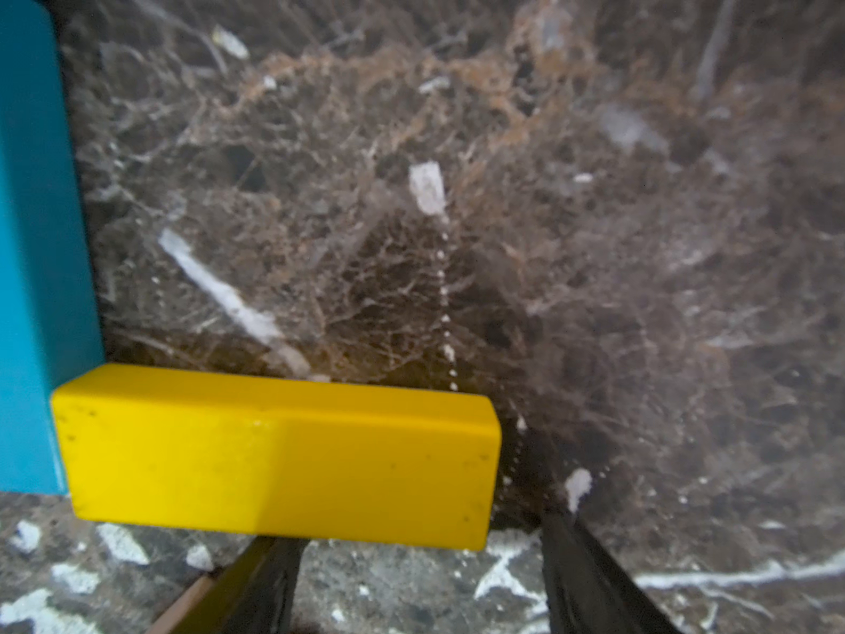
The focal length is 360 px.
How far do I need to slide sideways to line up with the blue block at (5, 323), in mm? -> 77 millimetres left
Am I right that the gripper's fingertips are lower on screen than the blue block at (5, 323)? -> yes
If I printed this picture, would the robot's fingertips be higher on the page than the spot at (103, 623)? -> yes
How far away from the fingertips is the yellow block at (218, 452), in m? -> 0.054 metres
